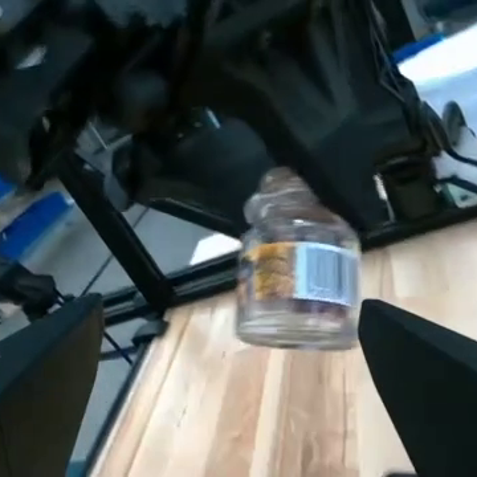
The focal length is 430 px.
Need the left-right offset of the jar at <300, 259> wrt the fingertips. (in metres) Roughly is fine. right by 0.02 m
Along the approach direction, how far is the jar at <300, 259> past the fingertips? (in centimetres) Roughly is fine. 3 cm
